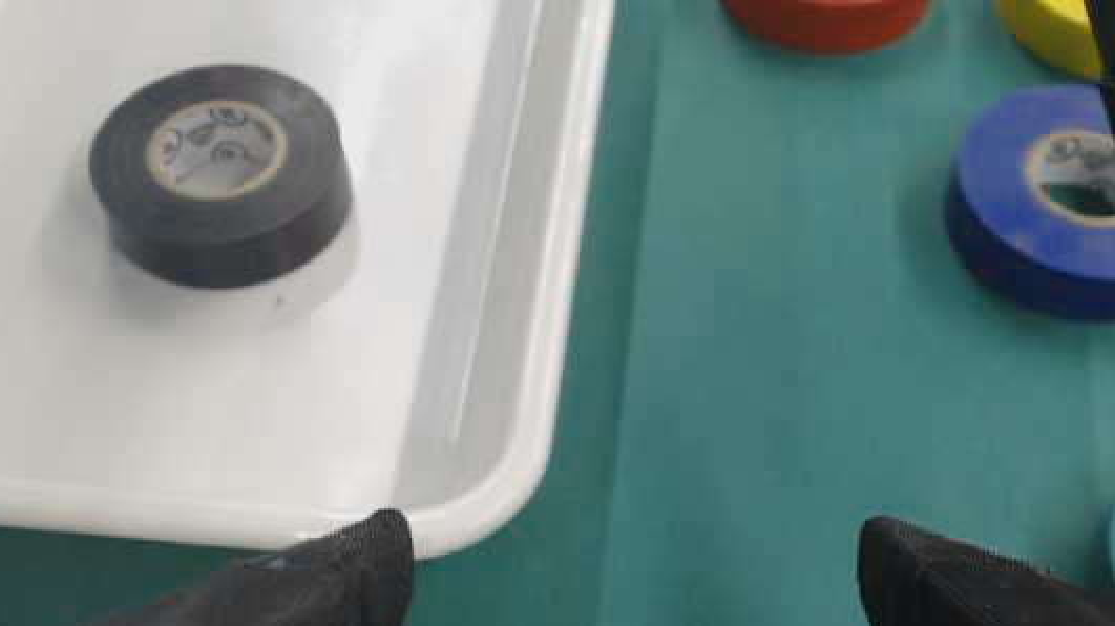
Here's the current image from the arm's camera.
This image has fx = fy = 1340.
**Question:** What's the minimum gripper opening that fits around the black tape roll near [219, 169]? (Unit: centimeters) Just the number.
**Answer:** 6.3

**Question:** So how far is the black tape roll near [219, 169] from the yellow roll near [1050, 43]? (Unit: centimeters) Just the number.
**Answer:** 25.7

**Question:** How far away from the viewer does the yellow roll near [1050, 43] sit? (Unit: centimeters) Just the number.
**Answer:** 41.9

